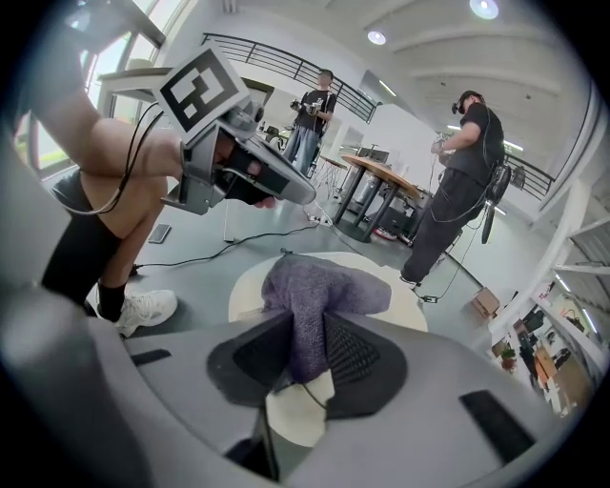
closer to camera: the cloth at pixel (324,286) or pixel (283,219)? The cloth at pixel (324,286).
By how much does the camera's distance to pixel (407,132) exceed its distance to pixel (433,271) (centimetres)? 117.2cm.
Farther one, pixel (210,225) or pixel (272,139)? Pixel (272,139).
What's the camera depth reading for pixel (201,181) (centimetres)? 11.8cm.
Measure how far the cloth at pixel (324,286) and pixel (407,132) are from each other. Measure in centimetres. 495.9cm.
